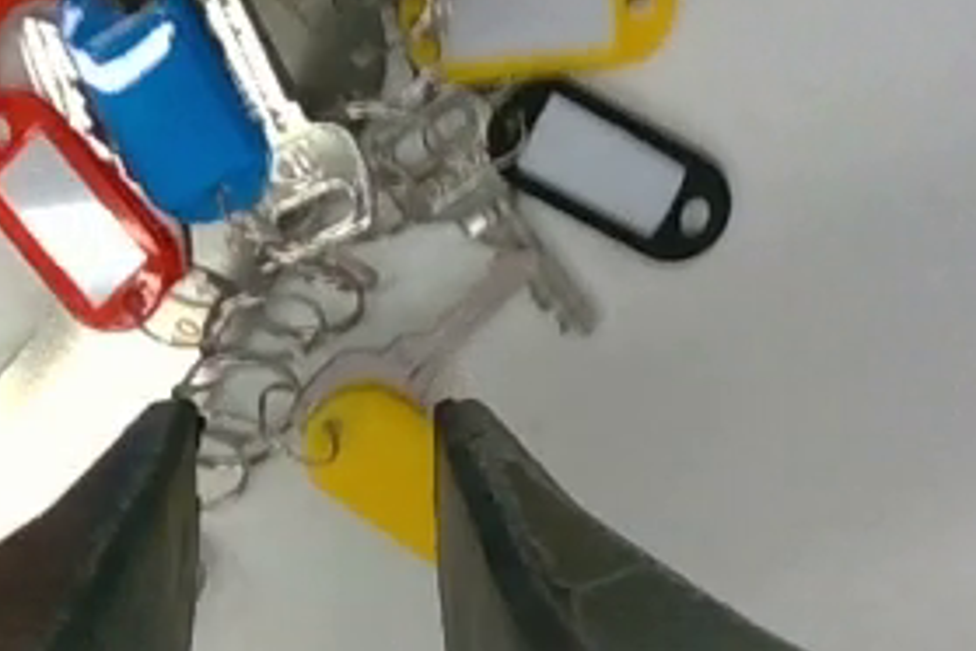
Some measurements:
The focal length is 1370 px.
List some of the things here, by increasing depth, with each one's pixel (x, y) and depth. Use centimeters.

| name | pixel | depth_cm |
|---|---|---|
| silver metal key | [47, 61] | 23.9 |
| silver metal key | [432, 159] | 24.5 |
| black key tag | [561, 145] | 24.6 |
| yellow key tag | [369, 449] | 24.8 |
| silver metal key | [568, 302] | 25.1 |
| silver metal key | [414, 365] | 25.3 |

